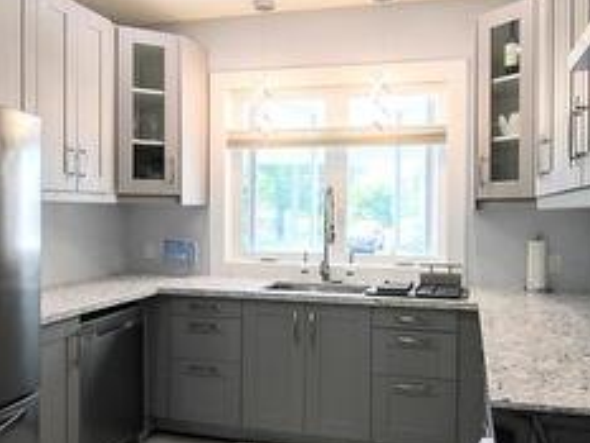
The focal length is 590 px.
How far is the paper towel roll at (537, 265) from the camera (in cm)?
336.1
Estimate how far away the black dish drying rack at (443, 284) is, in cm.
336.5
